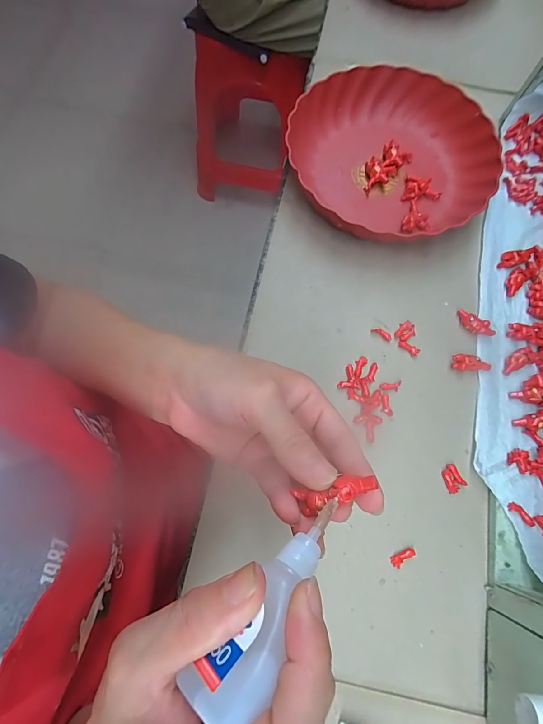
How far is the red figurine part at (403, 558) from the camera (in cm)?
32.3
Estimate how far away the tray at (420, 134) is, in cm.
42.6
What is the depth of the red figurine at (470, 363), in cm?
37.5
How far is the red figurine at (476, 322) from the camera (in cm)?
38.6
